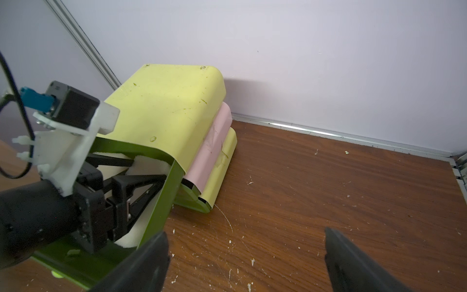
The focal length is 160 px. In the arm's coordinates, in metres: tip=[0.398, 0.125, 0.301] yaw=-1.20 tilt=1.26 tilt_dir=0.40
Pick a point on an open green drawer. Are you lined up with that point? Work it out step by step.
Open green drawer: at (162, 202)
Going straight down, the gripper lands: below the image
Error right in the image ≈ -0.117 m
Error up in the image ≈ 0.074 m
Image right, in the arm's axes = (cos(yaw), sin(yaw)) = (cos(-1.20), sin(-1.20)) = (0.362, -0.932)
Image up, in the arm's axes = (-sin(yaw), cos(yaw)) = (0.932, 0.362)
Move = error right × image right + error up × image up = -0.117 × (0.362, -0.932) + 0.074 × (0.932, 0.362) = (0.027, 0.136) m
New position = tip + move = (0.398, 0.125) + (0.027, 0.136) = (0.425, 0.261) m
Distance to move = √(0.027² + 0.136²) = 0.139 m
Lined up (within 0.02 m)? 0.139 ≥ 0.02, so no
